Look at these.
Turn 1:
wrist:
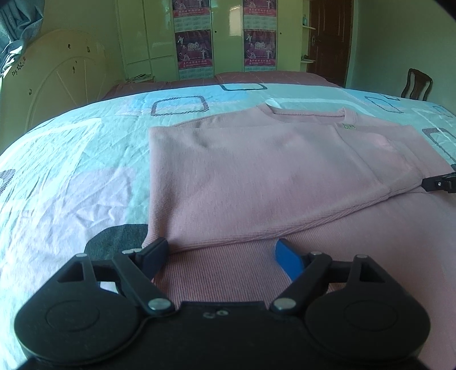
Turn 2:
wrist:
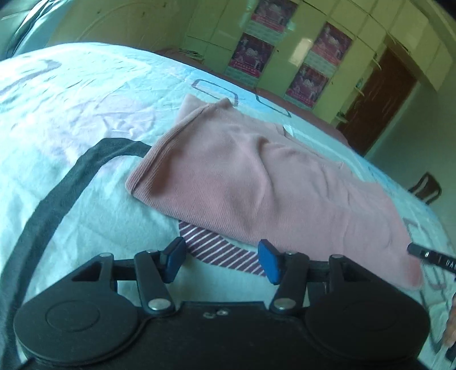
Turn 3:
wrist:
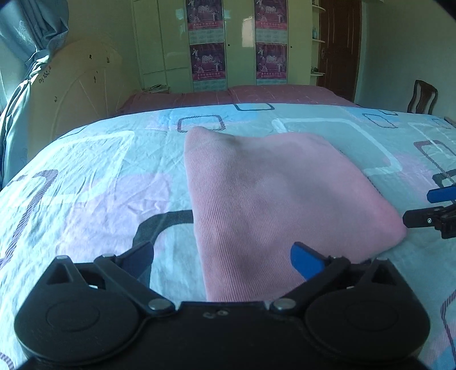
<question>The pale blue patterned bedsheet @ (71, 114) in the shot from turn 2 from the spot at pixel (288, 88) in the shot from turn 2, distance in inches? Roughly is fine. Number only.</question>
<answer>101</answer>
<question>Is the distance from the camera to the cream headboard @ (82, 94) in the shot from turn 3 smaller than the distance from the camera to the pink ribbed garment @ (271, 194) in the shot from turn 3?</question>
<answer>No.</answer>
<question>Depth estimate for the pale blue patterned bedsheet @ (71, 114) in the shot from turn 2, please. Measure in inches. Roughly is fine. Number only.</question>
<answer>8</answer>
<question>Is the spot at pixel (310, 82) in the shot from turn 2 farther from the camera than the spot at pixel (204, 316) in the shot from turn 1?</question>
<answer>Yes.</answer>
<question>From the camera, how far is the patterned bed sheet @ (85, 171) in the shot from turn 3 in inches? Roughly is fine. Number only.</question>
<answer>13</answer>
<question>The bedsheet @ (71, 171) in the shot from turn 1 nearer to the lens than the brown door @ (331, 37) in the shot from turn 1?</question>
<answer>Yes.</answer>
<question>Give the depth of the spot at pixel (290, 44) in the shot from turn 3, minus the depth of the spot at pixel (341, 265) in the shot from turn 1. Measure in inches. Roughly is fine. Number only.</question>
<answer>76</answer>
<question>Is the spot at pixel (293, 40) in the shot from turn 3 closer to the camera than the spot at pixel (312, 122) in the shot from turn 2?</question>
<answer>No.</answer>
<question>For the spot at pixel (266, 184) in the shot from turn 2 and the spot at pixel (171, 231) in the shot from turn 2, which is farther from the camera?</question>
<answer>spot at pixel (266, 184) in the shot from turn 2</answer>
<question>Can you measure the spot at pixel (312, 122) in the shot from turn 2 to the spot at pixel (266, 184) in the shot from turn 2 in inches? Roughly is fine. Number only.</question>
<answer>67</answer>
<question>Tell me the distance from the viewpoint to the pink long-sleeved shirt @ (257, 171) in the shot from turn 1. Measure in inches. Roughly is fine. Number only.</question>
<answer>8</answer>
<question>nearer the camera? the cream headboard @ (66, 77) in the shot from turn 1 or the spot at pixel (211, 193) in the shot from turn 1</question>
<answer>spot at pixel (211, 193) in the shot from turn 1</answer>
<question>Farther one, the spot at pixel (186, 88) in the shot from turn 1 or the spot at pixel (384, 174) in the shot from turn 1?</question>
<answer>spot at pixel (186, 88) in the shot from turn 1</answer>
